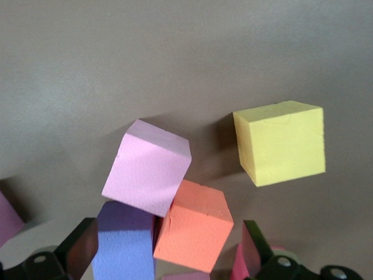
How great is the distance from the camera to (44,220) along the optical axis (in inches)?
11.23

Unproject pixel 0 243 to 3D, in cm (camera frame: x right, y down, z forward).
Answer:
(-18.7, 10.5, 24.6)

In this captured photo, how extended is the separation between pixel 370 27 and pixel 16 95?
14.35 inches

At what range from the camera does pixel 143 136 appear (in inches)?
8.30

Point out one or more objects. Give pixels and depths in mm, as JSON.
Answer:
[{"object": "orange block", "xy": [193, 226], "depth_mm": 227}]

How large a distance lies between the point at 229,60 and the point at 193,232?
171 mm

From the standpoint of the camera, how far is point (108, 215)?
0.256 meters

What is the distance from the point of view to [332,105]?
0.870 ft

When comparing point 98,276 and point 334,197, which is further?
point 334,197

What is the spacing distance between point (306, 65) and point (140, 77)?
0.170 m

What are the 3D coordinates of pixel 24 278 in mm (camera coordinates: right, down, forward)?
(-63, 54, 95)

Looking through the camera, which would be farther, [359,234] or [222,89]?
[359,234]

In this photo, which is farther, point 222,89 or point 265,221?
point 265,221

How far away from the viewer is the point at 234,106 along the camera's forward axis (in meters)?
0.261

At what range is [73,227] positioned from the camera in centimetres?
29.0

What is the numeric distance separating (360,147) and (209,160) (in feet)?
0.567

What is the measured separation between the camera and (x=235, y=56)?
0.812 ft

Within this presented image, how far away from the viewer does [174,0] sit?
0.232 meters
